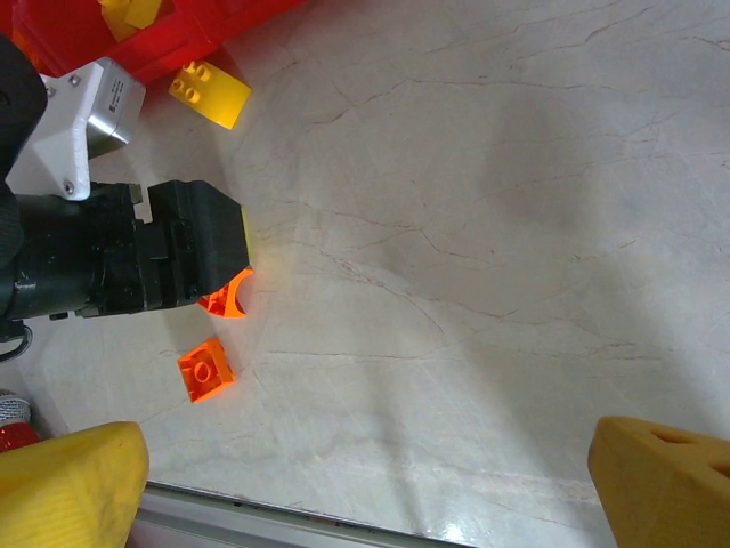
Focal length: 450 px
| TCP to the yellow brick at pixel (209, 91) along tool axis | 25 cm. |
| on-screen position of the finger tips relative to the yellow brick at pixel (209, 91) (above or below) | Below. |
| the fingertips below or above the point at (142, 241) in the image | Below. |
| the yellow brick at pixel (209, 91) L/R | Left. |
